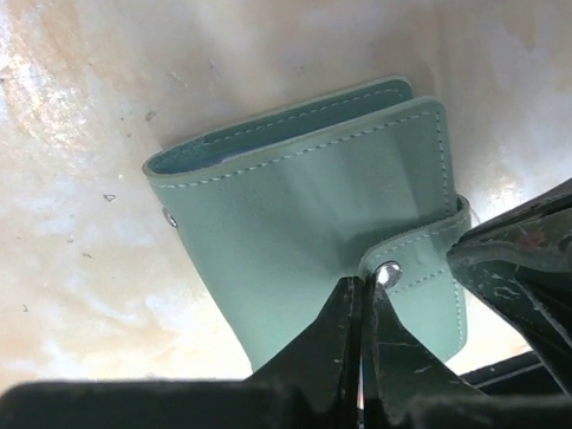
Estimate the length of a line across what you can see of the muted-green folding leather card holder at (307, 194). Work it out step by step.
True size ≈ 8.1 cm
Edge pixels: (203, 280), (467, 203)
Size in pixels = √((467 - 203)² + (280 - 203)²) = 275 px
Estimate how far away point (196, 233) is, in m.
0.137
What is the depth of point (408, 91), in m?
0.138
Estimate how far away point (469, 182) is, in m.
0.163
